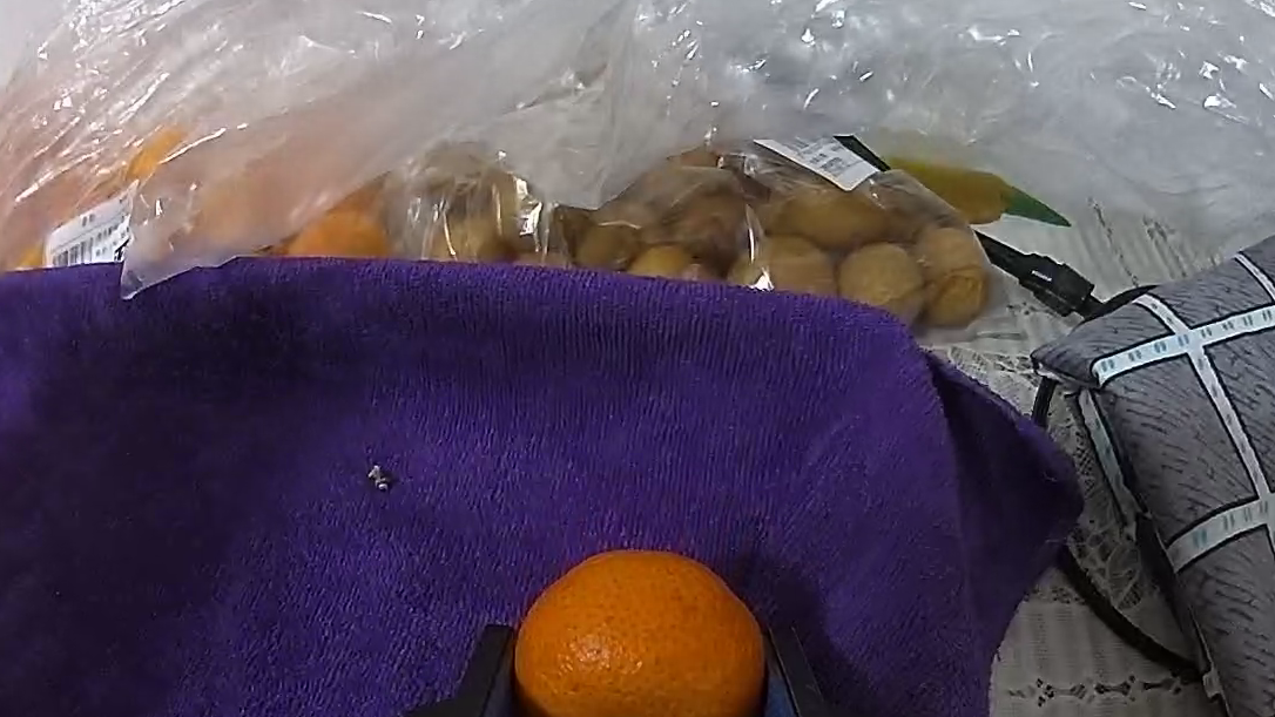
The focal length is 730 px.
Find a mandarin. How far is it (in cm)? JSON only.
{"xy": [640, 687], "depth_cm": 9.8}
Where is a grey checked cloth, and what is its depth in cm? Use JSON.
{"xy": [1236, 428], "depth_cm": 11.8}
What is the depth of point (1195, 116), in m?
0.106
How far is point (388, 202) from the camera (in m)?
0.163
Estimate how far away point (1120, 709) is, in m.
0.126
